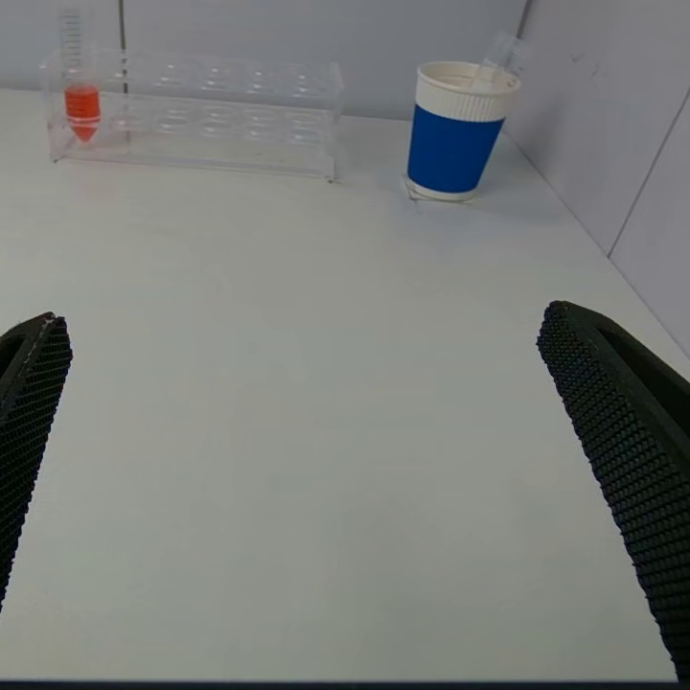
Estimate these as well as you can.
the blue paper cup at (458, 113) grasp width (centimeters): 6
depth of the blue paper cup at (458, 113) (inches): 18
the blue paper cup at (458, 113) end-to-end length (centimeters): 11
